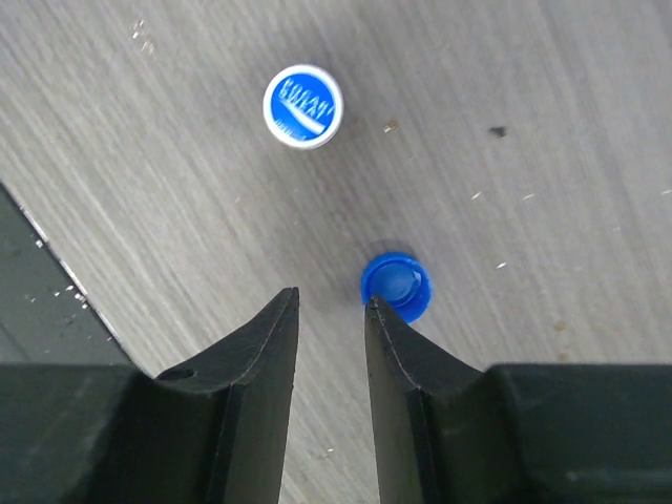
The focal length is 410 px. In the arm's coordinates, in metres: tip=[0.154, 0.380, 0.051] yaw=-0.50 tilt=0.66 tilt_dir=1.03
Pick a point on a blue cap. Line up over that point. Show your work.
Blue cap: at (395, 277)
Going straight down, the gripper lands at: (329, 275)
Gap right in the image ≈ 0.029 m
Gap up in the image ≈ 0.000 m
Image right, in the arm's axes = (cos(yaw), sin(yaw)) = (cos(-0.50), sin(-0.50)) = (0.878, -0.479)
Image up, in the arm's axes = (-sin(yaw), cos(yaw)) = (0.479, 0.878)
Move = gap right · image right + gap up · image up = 0.029 · (0.878, -0.479) + 0.000 · (0.479, 0.878) = (0.025, -0.014) m
Goal = tip + move = (0.154, 0.380) + (0.025, -0.014) = (0.179, 0.366) m
Distance to move = √(0.025² + (-0.014)²) = 0.029 m
Lined up before the move (within 0.02 m)? 0.029 ≥ 0.02, so no
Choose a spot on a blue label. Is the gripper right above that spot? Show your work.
Blue label: at (301, 100)
Going straight down, the gripper lands at: (329, 275)
Gap right in the image ≈ -0.011 m
Gap up in the image ≈ 0.072 m
Image right, in the arm's axes = (cos(yaw), sin(yaw)) = (cos(-0.50), sin(-0.50)) = (0.878, -0.479)
Image up, in the arm's axes = (-sin(yaw), cos(yaw)) = (0.479, 0.878)
Move = gap right · image right + gap up · image up = -0.011 · (0.878, -0.479) + 0.072 · (0.479, 0.878) = (0.025, 0.068) m
Goal = tip + move = (0.154, 0.380) + (0.025, 0.068) = (0.179, 0.448) m
Distance to move = √(0.025² + 0.068²) = 0.072 m
Lined up (within 0.02 m)? 0.072 ≥ 0.02, so no
